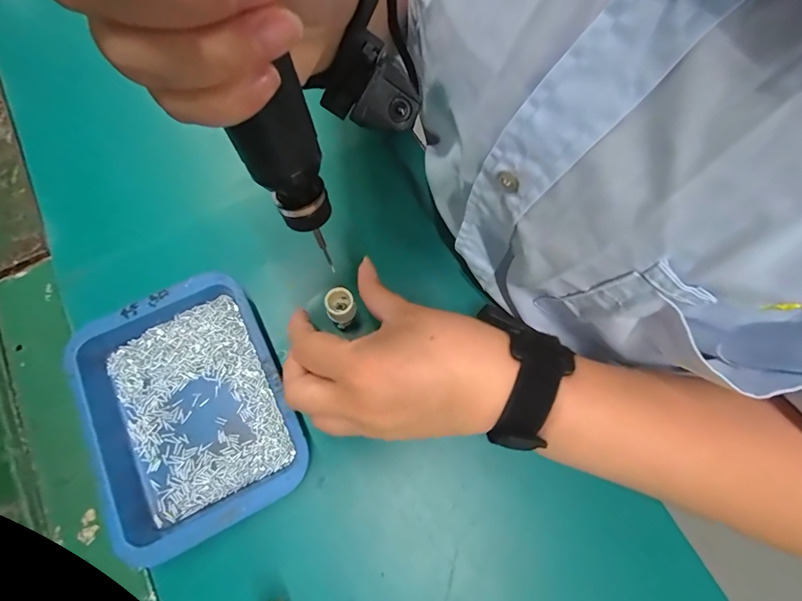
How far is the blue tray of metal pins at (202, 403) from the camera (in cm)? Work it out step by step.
Edges: (137, 301), (223, 530)
True size ≈ 16.2 cm
Apparent size = √((223 - 137)² + (530 - 301)²) = 245 px
Focal length ≈ 400 px
Distance = focal length · true size / apparent size = 400 · 16.2 / 245 = 26.4 cm
